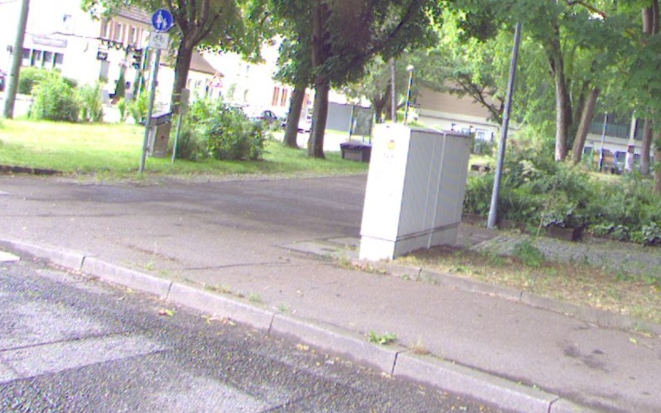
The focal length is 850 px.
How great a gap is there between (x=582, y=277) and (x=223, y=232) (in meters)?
4.00

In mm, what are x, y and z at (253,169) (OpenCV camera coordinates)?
(-1751, -874, 20398)

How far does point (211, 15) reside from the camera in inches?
1298

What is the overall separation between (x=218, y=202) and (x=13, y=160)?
12.3 feet

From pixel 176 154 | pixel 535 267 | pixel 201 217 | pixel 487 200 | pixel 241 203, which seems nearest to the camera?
pixel 535 267

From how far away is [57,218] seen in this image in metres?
9.45

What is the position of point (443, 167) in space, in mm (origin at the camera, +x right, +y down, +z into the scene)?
(1263, -422, 9386)

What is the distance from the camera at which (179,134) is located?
65.3ft

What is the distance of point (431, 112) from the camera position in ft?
237

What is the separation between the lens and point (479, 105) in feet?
231

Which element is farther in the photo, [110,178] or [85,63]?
[85,63]

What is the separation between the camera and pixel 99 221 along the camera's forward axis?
9.52 m

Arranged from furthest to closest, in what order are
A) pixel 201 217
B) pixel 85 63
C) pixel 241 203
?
pixel 85 63 → pixel 241 203 → pixel 201 217

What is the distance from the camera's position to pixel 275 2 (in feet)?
75.2

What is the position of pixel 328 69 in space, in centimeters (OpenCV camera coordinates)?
(-2, -419, 2684)

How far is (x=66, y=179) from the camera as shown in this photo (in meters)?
14.1

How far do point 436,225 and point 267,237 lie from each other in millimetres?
1958

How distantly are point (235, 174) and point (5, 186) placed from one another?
24.5 ft

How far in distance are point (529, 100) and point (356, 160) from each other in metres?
17.9

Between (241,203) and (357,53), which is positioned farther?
(357,53)

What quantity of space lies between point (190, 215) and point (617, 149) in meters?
60.6

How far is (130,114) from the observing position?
1405 inches

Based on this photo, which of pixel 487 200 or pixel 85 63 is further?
pixel 85 63
